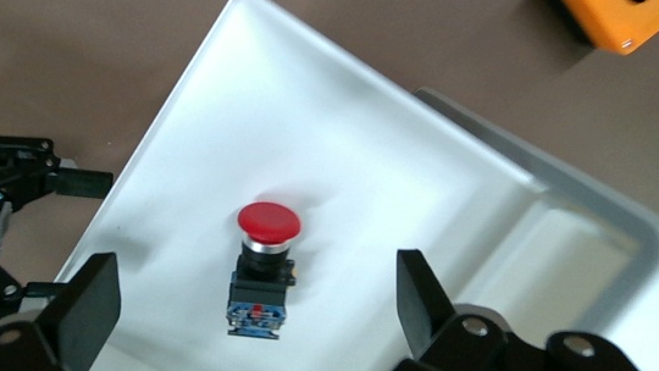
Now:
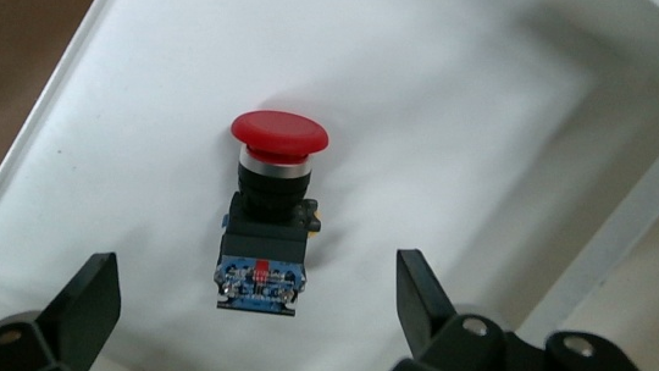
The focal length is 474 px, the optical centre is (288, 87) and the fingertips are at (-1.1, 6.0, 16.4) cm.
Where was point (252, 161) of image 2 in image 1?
[250, 242]
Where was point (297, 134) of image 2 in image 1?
[280, 225]
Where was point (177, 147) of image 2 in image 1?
[199, 225]
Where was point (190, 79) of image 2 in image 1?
[208, 181]
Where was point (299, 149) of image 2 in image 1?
[281, 236]
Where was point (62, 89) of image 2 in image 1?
[122, 186]
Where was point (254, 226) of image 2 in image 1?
[252, 283]
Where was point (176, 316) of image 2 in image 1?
[198, 338]
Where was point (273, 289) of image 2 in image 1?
[265, 323]
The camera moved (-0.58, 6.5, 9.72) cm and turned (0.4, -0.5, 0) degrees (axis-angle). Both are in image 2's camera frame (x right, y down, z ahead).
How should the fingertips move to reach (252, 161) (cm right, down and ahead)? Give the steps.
Same point in image 1: (250, 242)
Lens distortion: small
Without the rotation = (250, 242) rotated by (-0.4, 0.5, 0) degrees = (254, 246)
Parallax in y = 246 - 161 = 85 px
Pixels from centre = 246 - 87 = 159 px
Depth = (focal length × move down - pixels from centre × move ahead) / parallax = (474 × 6.5 - 159 × 9.72) / 85 = (3081 - 1545.48) / 85 = 1535.52 / 85 = 18.1 cm
Right of the camera = (x - centre x) × depth / focal length = (252 - 288) × 18.1 / 474 = -1.4 cm
Down from the camera = (y - centre y) × depth / focal length = (161 - 87) × 18.1 / 474 = 2.8 cm
From the fingertips = (right, down, depth) - fingertips = (-1.4, 2.8, 18.1) - (-1.1, 6.0, 16.4) = (-0.3, -3.2, 1.7) cm
Would closing now pinch that exact spot? no
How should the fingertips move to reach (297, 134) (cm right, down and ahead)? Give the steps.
Same point in image 1: (280, 225)
Lens distortion: small
Without the rotation = (280, 225) rotated by (-0.4, 0.5, 0) degrees = (284, 229)
Parallax in y = 229 - 134 = 95 px
Pixels from centre = 229 - 87 = 142 px
Depth = (focal length × move down - pixels from centre × move ahead) / parallax = (474 × 6.5 - 142 × 9.72) / 95 = (3081 - 1380.24) / 95 = 1700.76 / 95 = 17.9 cm
Right of the camera = (x - centre x) × depth / focal length = (297 - 288) × 17.9 / 474 = 0.3 cm
Down from the camera = (y - centre y) × depth / focal length = (134 - 87) × 17.9 / 474 = 1.8 cm
From the fingertips = (right, down, depth) - fingertips = (0.3, 1.8, 17.9) - (-1.1, 6.0, 16.4) = (1.4, -4.2, 1.5) cm
Would closing now pinch that exact spot? no
